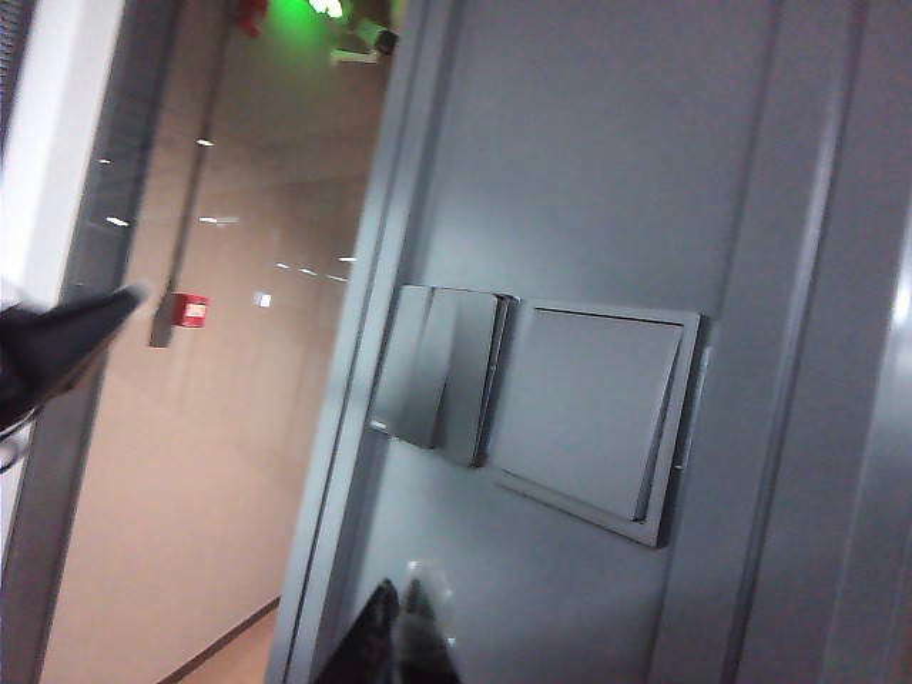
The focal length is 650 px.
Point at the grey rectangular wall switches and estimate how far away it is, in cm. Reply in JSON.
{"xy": [533, 408], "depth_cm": 29.1}
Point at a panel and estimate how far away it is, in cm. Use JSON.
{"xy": [600, 158], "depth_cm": 30.4}
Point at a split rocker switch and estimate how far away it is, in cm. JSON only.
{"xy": [435, 362], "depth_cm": 34.8}
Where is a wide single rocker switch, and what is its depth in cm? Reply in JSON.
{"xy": [592, 413], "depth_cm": 26.7}
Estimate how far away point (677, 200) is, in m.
0.270
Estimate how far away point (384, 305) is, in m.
0.381
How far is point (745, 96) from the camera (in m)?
0.256
